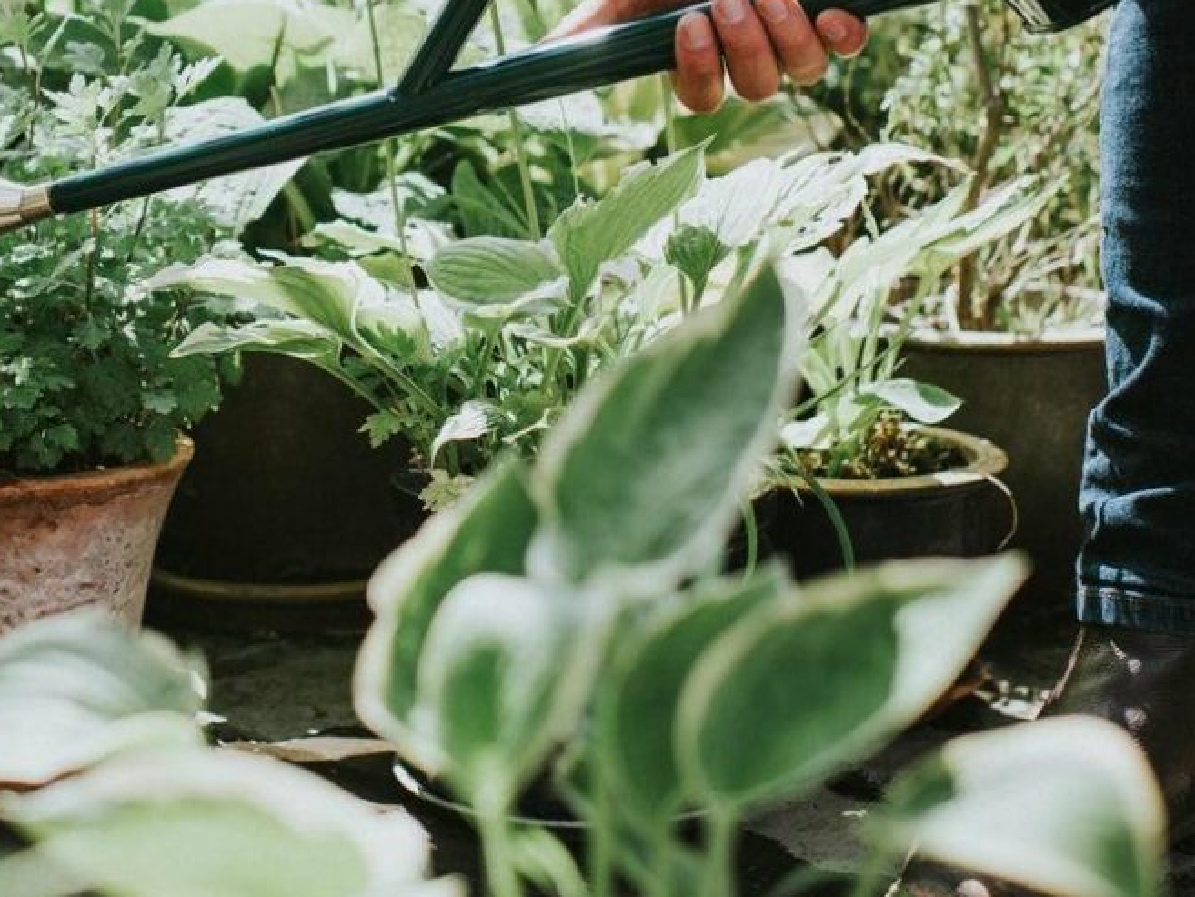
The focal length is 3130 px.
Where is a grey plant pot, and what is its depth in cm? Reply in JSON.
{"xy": [1028, 426], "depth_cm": 190.4}
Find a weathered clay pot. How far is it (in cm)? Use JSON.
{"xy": [10, 572], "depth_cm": 167.0}
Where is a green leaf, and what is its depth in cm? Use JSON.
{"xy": [219, 837], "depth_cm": 85.2}
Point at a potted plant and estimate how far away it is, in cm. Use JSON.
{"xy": [19, 368], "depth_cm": 162.7}
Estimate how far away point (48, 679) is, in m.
0.90
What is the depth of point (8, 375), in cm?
167.1
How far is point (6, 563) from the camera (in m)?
1.67
